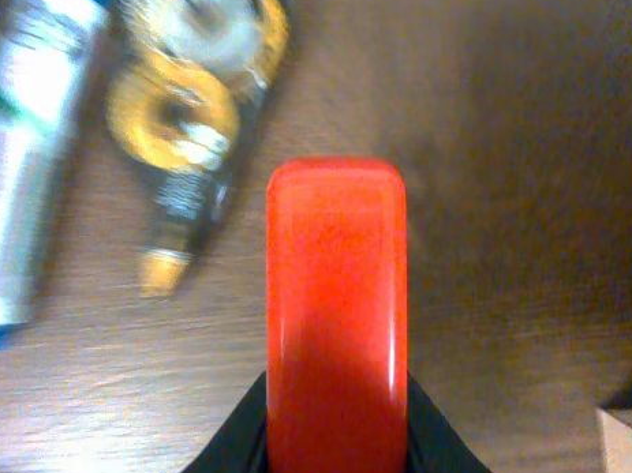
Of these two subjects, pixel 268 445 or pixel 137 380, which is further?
pixel 137 380

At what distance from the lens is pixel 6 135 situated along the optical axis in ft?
0.421

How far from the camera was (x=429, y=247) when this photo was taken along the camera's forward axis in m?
0.131

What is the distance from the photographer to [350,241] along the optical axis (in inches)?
2.52

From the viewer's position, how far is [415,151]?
0.434ft

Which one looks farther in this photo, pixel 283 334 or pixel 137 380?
pixel 137 380

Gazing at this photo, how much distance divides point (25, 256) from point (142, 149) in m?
0.044

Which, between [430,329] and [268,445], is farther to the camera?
[430,329]

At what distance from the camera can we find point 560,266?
12.8cm

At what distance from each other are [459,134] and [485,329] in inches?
2.33

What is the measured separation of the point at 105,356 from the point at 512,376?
0.404 feet

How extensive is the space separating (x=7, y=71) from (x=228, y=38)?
65 mm

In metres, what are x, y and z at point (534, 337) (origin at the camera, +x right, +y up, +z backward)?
(0.065, -0.030, -0.128)

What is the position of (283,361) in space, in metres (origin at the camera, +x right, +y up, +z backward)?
(-0.005, -0.018, -0.064)

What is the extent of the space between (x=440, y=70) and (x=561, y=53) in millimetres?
37

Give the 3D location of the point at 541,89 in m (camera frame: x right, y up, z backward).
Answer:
(0.068, 0.045, -0.129)

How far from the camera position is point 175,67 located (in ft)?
0.412

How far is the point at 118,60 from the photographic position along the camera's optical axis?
0.140m

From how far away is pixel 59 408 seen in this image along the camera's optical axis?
0.139 m

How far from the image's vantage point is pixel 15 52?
13.0 cm

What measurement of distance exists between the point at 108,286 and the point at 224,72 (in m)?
0.073
